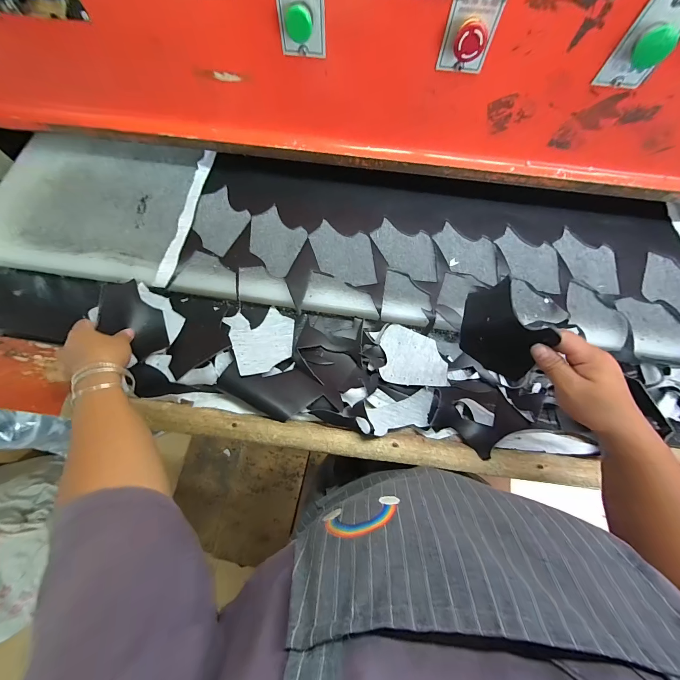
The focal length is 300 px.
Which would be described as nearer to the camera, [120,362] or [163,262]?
[120,362]

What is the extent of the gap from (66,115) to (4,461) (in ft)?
4.28

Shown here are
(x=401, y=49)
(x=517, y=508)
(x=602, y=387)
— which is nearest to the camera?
(x=517, y=508)

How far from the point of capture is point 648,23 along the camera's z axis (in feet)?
1.12

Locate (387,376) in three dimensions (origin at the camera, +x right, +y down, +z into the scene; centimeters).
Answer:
(7.7, 6.0, 48.0)

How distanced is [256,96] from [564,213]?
1.958ft

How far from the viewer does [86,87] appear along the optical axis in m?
0.48

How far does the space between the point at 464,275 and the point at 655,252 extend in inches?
14.42

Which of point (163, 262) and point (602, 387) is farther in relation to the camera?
point (163, 262)

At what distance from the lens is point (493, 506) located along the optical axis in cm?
23.8

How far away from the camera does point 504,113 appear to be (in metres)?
0.45

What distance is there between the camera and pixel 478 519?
0.742 ft

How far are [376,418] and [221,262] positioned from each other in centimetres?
37.9

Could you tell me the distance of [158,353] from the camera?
0.48m

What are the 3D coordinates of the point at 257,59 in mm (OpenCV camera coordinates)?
(-118, -404, 428)

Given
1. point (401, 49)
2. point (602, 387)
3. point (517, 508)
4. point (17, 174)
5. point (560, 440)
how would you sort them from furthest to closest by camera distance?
point (17, 174), point (560, 440), point (401, 49), point (602, 387), point (517, 508)

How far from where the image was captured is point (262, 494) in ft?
3.98

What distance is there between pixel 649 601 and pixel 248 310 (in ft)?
1.78

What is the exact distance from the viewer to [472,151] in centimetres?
50.4

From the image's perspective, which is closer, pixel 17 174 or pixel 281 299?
pixel 281 299

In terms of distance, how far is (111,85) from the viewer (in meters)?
0.48

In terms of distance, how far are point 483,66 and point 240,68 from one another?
1.134 ft

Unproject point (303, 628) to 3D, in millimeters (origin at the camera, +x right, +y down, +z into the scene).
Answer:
(-21, 164, 169)
